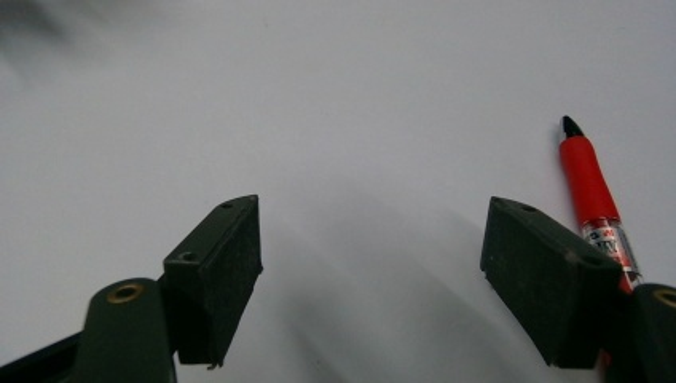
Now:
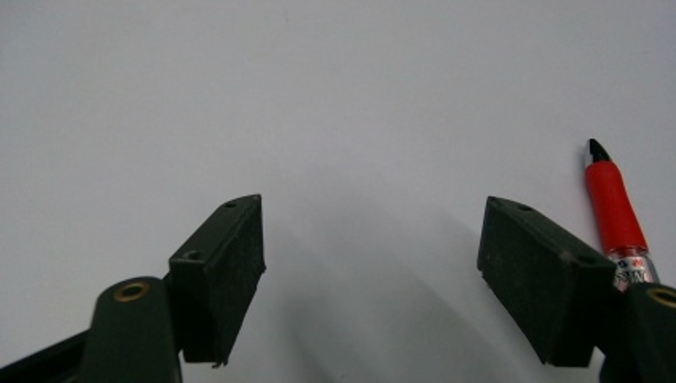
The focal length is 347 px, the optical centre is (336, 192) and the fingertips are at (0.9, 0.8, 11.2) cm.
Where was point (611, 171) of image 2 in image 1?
[584, 145]
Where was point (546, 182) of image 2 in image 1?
[521, 162]
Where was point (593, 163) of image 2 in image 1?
[567, 139]
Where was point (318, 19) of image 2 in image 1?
[298, 22]
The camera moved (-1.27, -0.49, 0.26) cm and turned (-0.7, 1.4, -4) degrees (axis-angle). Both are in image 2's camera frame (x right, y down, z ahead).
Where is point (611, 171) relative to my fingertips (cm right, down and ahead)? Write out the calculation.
Match in image 1: (584, 145)
Lens distortion: small
Corrected for the turn = (584, 145) rotated by (0.7, -1.4, 4) degrees = (575, 158)
Shift in x = 575 - 611 = -36 px
Pixels from centre = 575 - 336 = 239 px
Depth = (focal length * move right - pixels from centre * move ahead) / shift = (347 * (-1.27) - 239 * 0.26) / (-36) = (-440.69 - 62.14) / (-36) = -502.83 / (-36) = 14.0 cm
Right of the camera = (x - centre x) * depth / focal length = (611 - 336) * 14.0 / 347 = 11.1 cm
Down from the camera = (y - centre y) * depth / focal length = (171 - 192) * 14.0 / 347 = -0.8 cm
Offset = (right, down, depth) - fingertips = (11.1, -0.8, 14.0) - (0.9, 0.8, 11.2) = (10.2, -1.6, 2.8) cm
Between the fingers? no
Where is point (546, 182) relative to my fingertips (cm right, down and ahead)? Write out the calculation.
Match in image 1: (521, 162)
Lens distortion: small
Corrected for the turn = (521, 162) rotated by (0.7, -1.4, 4) degrees = (512, 171)
Shift in x = 512 - 546 = -34 px
Pixels from centre = 512 - 336 = 176 px
Depth = (focal length * move right - pixels from centre * move ahead) / shift = (347 * (-1.27) - 176 * 0.26) / (-34) = (-440.69 - 45.76) / (-34) = -486.45 / (-34) = 14.3 cm
Right of the camera = (x - centre x) * depth / focal length = (546 - 336) * 14.3 / 347 = 8.7 cm
Down from the camera = (y - centre y) * depth / focal length = (182 - 192) * 14.3 / 347 = -0.4 cm
Offset = (right, down, depth) - fingertips = (8.7, -0.4, 14.3) - (0.9, 0.8, 11.2) = (7.8, -1.2, 3.1) cm
Between the fingers? no
